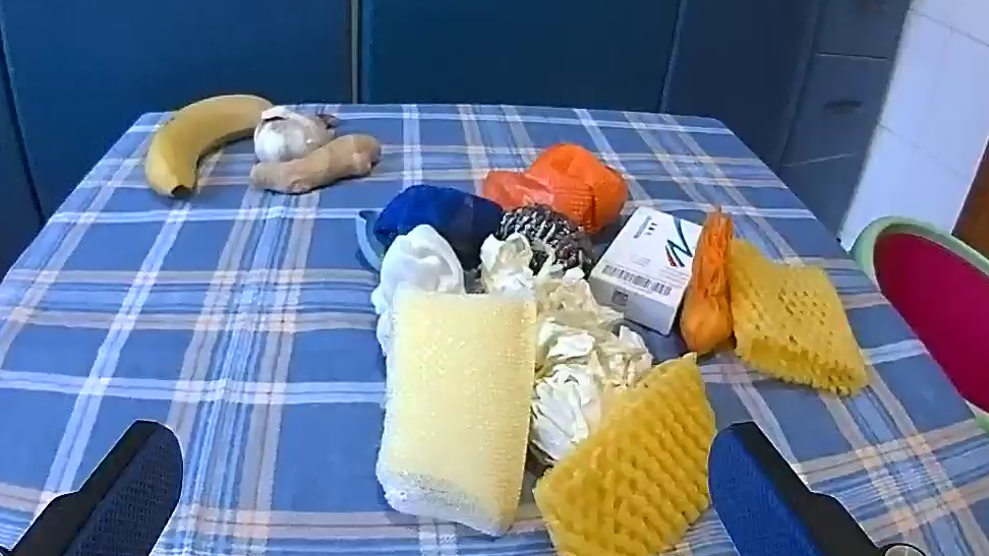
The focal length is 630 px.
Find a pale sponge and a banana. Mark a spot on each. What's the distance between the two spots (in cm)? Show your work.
Pale sponge: at (462, 356), depth ≈ 22.2 cm
Banana: at (213, 121), depth ≈ 44.3 cm
Offset across the image ≈ 22.7 cm
Depth offset = 44.3 - 22.2 = 22.1 cm
Total distance = √(offset across the image² + depth offset²) = √(22.7² + 22.1²) = 31.7 cm
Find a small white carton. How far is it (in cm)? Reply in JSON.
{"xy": [643, 278], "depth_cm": 31.3}
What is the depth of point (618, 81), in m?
0.832
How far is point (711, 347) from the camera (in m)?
0.285
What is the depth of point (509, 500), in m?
0.206
